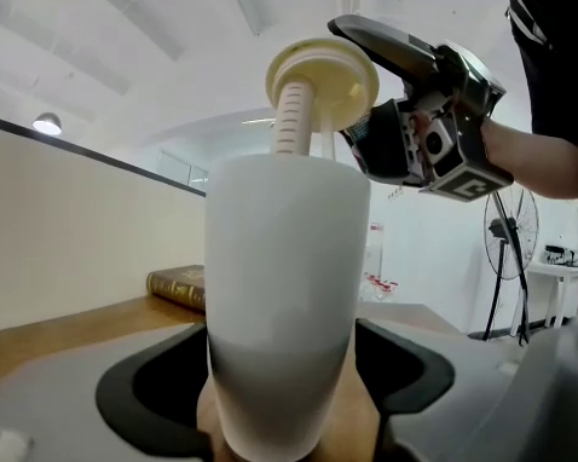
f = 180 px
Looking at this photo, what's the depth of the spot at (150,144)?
about 2.23 m

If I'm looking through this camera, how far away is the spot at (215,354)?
about 0.09 m

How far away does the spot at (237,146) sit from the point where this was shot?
about 3.45 m

